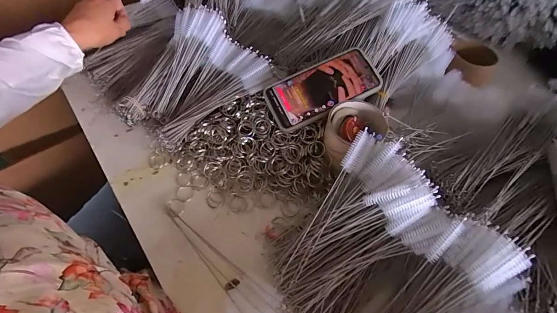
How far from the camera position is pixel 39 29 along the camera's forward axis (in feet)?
1.292

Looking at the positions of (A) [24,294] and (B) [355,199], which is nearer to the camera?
(A) [24,294]

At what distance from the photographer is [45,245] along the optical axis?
22.2cm

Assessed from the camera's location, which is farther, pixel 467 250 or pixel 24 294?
pixel 467 250

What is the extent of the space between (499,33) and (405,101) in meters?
0.282

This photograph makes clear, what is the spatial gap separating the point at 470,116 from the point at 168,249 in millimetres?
470

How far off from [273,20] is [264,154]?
1.050 ft

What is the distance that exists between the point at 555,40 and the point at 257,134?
1.943 ft

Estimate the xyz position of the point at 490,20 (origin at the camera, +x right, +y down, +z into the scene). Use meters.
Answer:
(0.429, -0.275, 0.573)

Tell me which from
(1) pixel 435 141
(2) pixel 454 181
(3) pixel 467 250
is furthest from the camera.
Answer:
(1) pixel 435 141

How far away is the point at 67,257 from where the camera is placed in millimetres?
229

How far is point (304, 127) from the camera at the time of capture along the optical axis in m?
0.425

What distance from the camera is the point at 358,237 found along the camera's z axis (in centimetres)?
32.4

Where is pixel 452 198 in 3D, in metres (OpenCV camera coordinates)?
(0.227, 0.055, 0.375)

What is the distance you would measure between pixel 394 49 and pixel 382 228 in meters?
0.283

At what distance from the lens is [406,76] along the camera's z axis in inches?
19.09

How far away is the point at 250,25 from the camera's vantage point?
23.62 inches

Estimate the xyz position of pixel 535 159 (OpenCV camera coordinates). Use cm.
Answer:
(33.0, 0.4, 36.6)

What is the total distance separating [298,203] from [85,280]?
0.829 feet

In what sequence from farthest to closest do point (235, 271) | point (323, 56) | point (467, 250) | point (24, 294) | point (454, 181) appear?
point (323, 56) > point (454, 181) > point (235, 271) > point (467, 250) > point (24, 294)

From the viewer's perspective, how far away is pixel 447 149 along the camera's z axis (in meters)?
0.416

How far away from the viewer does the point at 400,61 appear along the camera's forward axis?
46.1 centimetres

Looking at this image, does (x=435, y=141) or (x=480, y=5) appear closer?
(x=435, y=141)
